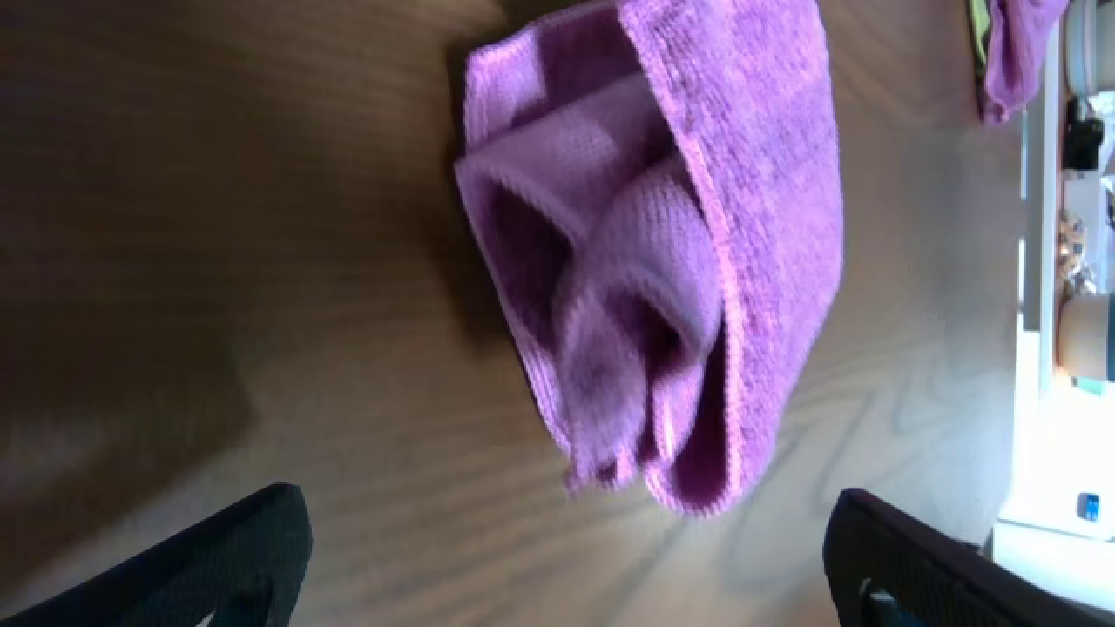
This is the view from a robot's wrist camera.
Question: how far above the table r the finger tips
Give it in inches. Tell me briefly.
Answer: I'd estimate 2.1 in.

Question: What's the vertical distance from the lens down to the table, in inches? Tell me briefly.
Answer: The camera is at 4.8 in.

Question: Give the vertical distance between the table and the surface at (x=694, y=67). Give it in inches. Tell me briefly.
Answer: Its height is 2.4 in.

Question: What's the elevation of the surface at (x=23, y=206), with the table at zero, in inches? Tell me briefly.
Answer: It's 0.0 in up.

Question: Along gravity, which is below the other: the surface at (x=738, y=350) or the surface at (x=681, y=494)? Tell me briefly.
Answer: The surface at (x=681, y=494) is lower.

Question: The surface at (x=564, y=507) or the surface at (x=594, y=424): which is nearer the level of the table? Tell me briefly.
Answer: It's the surface at (x=564, y=507).

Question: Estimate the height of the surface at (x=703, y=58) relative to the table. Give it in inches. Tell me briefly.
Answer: Its height is 2.4 in.

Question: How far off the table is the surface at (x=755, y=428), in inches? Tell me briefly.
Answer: Its height is 2.1 in.

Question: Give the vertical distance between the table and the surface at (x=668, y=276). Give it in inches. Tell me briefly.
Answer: It's 2.4 in up.

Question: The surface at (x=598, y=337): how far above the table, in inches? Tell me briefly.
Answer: Its height is 1.8 in.

